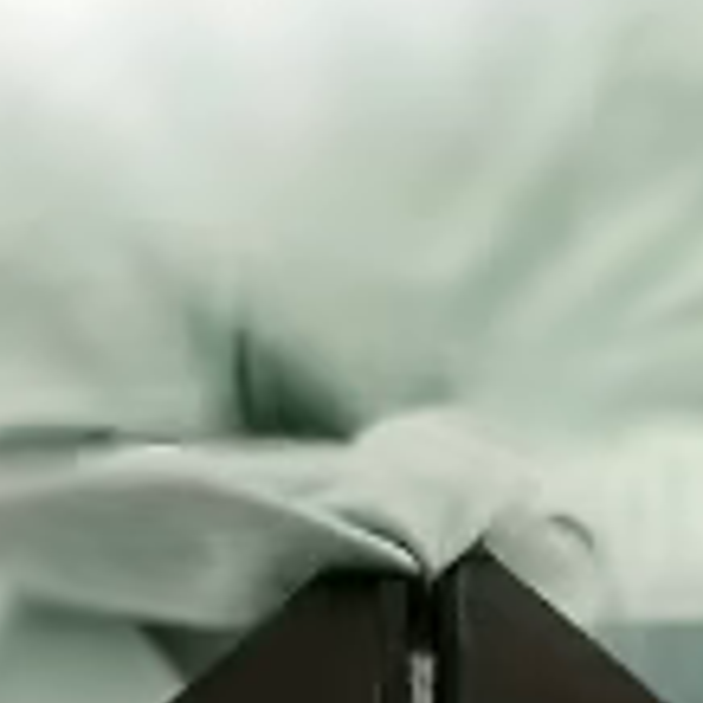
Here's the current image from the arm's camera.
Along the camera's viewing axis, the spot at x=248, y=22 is 22.9 in out.
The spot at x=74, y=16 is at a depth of 21.5 in.
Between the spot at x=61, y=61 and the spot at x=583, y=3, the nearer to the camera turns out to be the spot at x=61, y=61.
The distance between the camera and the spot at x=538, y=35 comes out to 25.3 in.
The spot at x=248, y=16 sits 22.9 in from the camera.
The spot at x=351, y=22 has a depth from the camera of 23.8 in.
